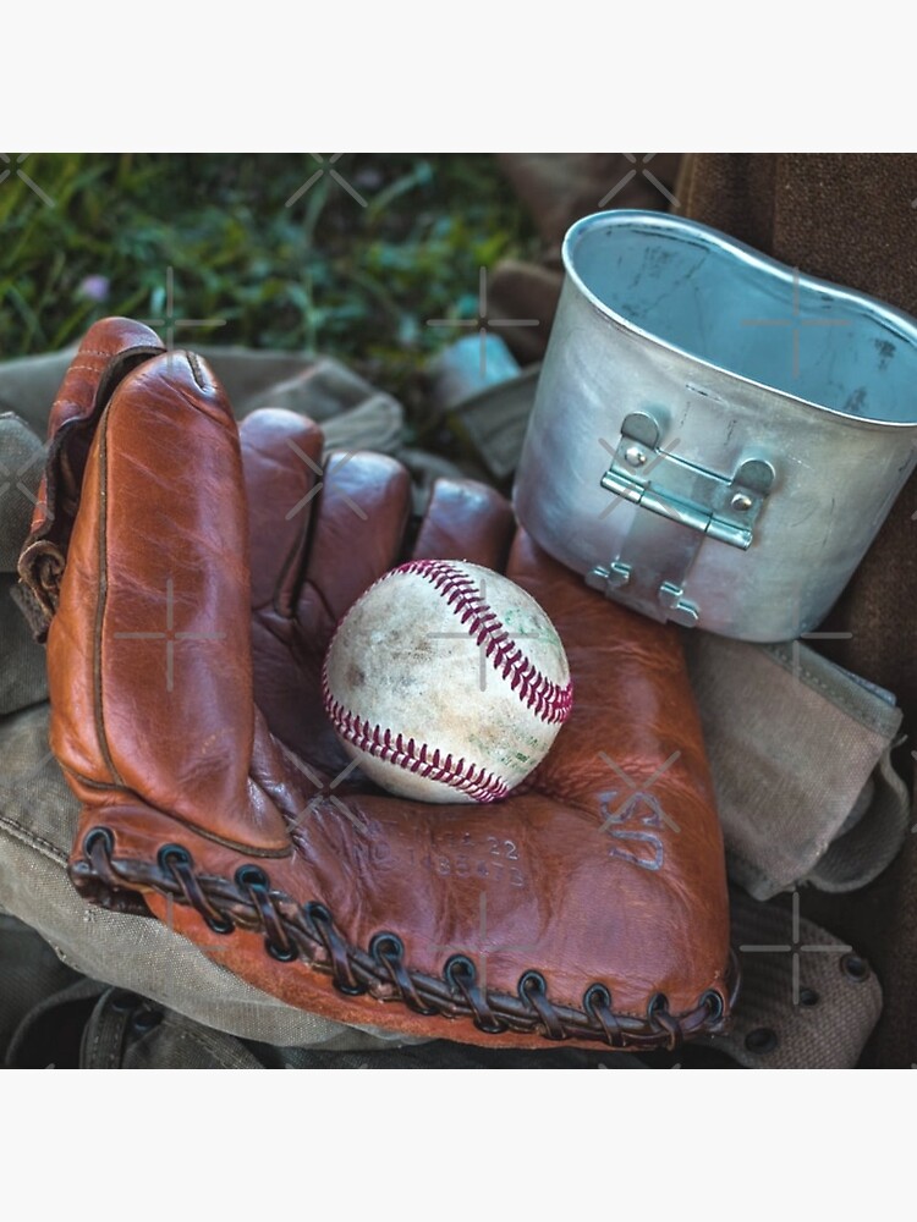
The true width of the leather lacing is 18 mm.
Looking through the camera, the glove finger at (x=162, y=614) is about 470 mm away.
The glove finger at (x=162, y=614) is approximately 54 mm in width.
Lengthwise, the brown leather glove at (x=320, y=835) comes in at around 255 mm.
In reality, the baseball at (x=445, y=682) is 74 mm wide.
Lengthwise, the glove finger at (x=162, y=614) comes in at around 128 mm.
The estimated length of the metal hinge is 51 mm.
